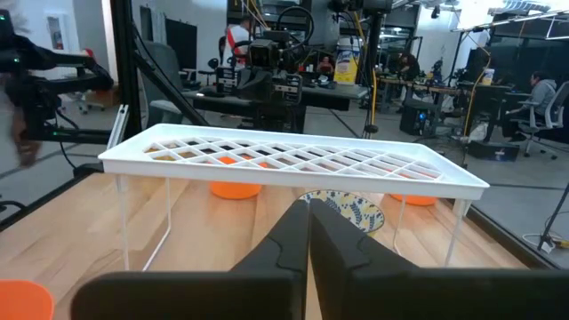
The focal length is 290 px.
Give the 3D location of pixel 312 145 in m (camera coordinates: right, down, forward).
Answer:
(0.038, -0.022, 0.370)

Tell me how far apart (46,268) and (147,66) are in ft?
1.655

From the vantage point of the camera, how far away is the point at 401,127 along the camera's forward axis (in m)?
5.241

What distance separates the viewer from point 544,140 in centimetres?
439.4

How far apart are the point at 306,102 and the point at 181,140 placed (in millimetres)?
775

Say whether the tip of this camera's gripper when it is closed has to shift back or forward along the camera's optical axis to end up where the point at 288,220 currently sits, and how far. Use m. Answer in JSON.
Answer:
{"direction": "back", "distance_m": 0.025}

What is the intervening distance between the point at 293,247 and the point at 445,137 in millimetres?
5234

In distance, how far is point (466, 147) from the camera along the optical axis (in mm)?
4138

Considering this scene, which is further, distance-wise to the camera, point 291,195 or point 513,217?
point 513,217

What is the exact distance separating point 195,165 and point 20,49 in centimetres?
71.1

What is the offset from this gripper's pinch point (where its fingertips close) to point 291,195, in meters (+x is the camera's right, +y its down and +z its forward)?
(0.006, 0.045, 0.454)

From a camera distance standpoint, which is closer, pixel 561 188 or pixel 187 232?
pixel 187 232

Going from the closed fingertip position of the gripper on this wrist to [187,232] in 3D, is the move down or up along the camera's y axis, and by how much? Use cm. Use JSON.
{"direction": "down", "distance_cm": 8.2}

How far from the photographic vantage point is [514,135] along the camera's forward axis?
4387mm

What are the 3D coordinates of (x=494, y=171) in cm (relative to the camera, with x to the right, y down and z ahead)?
(261.8, 10.6, 352.5)

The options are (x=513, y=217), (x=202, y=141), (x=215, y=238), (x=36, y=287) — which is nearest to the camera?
(x=36, y=287)

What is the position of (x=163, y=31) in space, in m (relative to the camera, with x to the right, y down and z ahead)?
(-2.144, -2.348, 5.135)

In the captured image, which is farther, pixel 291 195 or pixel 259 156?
pixel 291 195

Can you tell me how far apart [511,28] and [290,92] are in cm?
541.3

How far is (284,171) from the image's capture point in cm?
25.4

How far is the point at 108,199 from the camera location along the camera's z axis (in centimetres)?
48.1

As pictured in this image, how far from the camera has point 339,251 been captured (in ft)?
0.224

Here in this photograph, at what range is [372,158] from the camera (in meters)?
0.332

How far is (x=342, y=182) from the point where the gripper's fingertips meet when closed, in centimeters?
15.4

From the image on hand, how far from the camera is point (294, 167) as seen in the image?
0.290 m

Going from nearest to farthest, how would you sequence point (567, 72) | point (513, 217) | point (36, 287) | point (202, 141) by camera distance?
point (36, 287) < point (202, 141) < point (513, 217) < point (567, 72)

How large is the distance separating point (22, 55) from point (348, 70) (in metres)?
1.206
